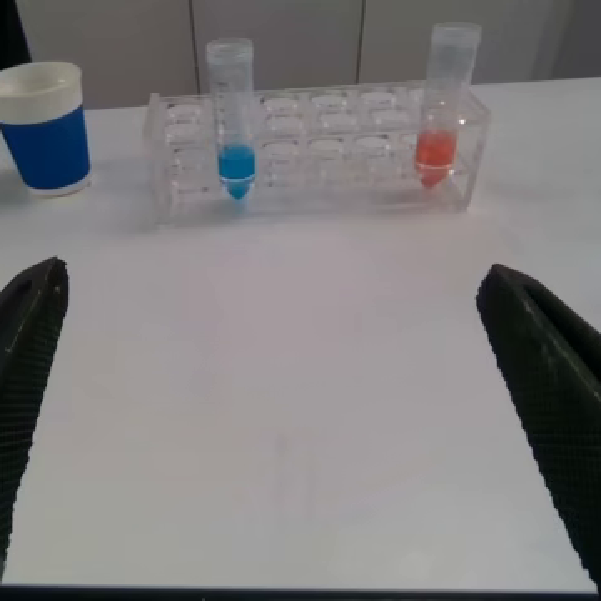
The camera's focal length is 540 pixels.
Operator: How wide is the cup at (x=49, y=106) from the gripper's point of view?
Robot: To fit around the cup at (x=49, y=106), the fingers should spread 6.3cm.
Operator: Sanity check: how long is the cup at (x=49, y=106) really?
Robot: A ruler laid along the cup at (x=49, y=106) would read about 10.6cm.
Operator: I want to know how far the cup at (x=49, y=106) is from the camera.
Robot: The distance between the lens and the cup at (x=49, y=106) is 40.6cm.
